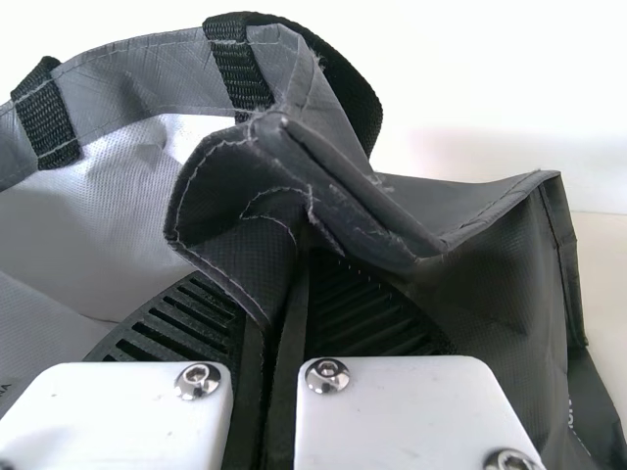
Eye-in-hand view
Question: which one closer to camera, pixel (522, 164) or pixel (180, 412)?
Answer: Pixel (180, 412).

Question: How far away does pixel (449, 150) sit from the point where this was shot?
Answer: 39.9 centimetres.

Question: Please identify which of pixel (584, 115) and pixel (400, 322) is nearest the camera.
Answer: Pixel (400, 322).

